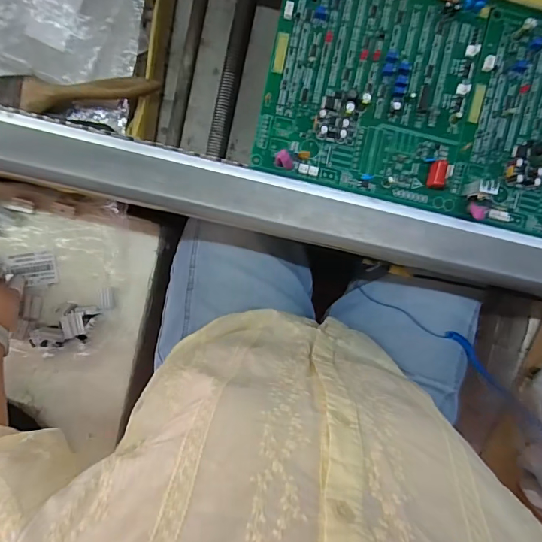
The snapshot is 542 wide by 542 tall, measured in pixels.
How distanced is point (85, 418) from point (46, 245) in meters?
0.249

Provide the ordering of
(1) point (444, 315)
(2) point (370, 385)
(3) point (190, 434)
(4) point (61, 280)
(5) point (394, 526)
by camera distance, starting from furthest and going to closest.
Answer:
(4) point (61, 280)
(1) point (444, 315)
(2) point (370, 385)
(3) point (190, 434)
(5) point (394, 526)

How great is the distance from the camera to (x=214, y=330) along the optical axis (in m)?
0.492

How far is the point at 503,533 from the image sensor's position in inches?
9.05

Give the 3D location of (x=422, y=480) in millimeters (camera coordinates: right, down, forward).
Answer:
(94, 131, 248)

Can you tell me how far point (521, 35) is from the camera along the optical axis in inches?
14.70

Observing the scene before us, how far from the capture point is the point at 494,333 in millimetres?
690

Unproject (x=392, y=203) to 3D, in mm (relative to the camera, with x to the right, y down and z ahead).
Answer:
(110, -59, 377)

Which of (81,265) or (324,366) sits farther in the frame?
(81,265)

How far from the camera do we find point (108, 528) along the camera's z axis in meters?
0.218

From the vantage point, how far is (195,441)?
0.256 metres

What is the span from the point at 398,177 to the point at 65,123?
0.967 feet

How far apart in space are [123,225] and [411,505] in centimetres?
48.7

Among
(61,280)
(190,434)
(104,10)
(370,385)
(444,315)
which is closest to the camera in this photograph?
(190,434)

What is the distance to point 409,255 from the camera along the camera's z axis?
1.224ft

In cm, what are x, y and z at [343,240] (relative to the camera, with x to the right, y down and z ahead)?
(6.5, -2.5, 36.8)

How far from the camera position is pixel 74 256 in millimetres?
590

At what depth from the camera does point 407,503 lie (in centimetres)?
23.3

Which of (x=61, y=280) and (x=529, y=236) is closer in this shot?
(x=529, y=236)

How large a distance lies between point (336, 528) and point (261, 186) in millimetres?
261

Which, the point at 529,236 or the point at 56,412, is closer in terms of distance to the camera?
the point at 529,236

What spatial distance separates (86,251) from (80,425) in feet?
0.822

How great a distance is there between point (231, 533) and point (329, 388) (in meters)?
0.131
